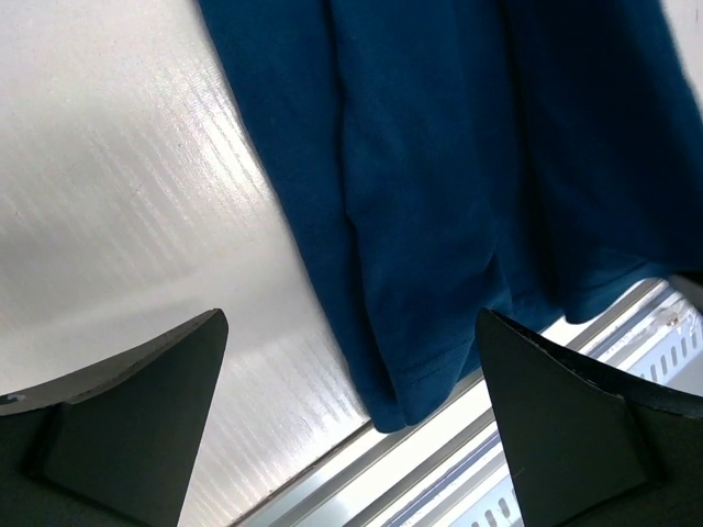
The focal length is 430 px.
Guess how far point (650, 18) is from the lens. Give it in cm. 14.8
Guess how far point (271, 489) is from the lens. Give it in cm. 19.8
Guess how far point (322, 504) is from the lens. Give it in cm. 21.0
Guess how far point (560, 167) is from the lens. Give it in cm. 19.9
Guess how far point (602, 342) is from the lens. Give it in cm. 26.7
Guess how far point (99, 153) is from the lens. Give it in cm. 14.5
